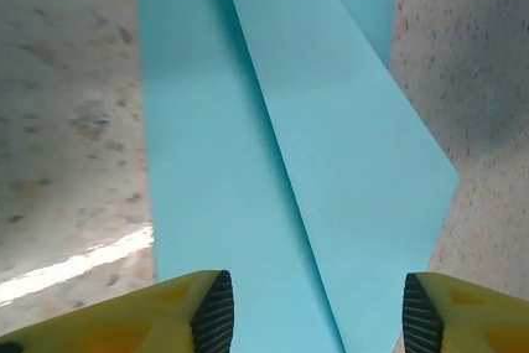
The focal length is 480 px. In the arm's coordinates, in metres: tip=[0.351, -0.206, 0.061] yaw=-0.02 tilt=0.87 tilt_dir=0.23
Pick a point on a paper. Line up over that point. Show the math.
Paper: at (288, 195)
Spot straight below the gripper: (173, 214)
Offset right in the picture ≈ 0.042 m
Offset up in the picture ≈ -0.009 m (measured parallel to the ground, though from here the point appears above the landing spot)
Picture right, in the arm's axes = (cos(yaw), sin(yaw)) = (cos(-0.02), sin(-0.02)) = (1.000, -0.020)
Picture up, in the arm's axes = (-sin(yaw), cos(yaw)) = (0.020, 1.000)
Move = offset right × picture right + offset up × picture up = 0.042 × (1.000, -0.020) + (-0.009) × (0.020, 1.000) = (0.042, -0.010) m
Goal = tip + move = (0.351, -0.206) + (0.042, -0.010) = (0.393, -0.216) m
Distance to move = √(0.042² + (-0.010)²) = 0.043 m
Lined up before moving (within 0.02 m)? 0.043 ≥ 0.02, so no
